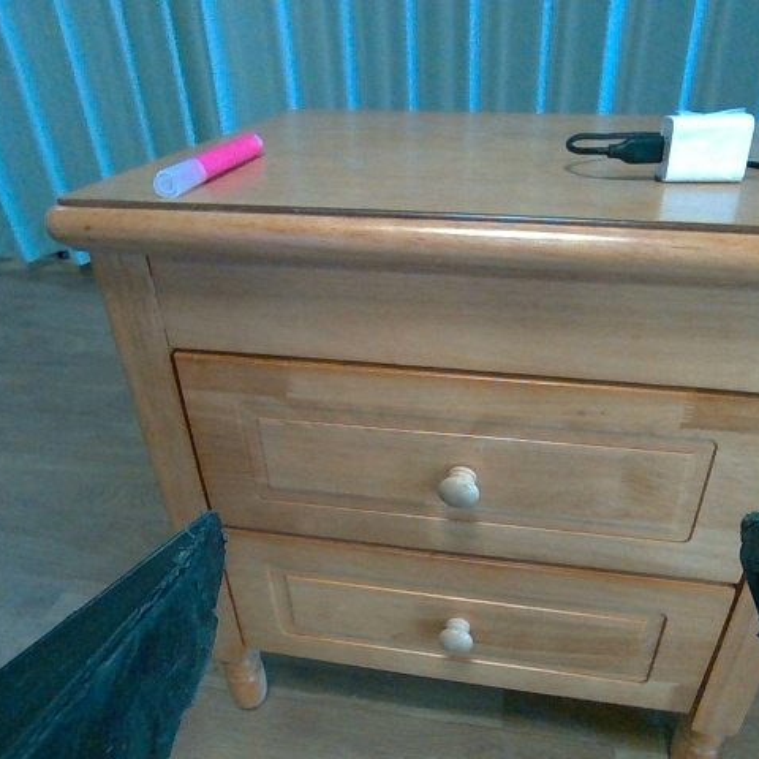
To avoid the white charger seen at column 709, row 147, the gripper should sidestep left.
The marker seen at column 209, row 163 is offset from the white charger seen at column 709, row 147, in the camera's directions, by 0.29 m left, 0.00 m down and 0.02 m forward.
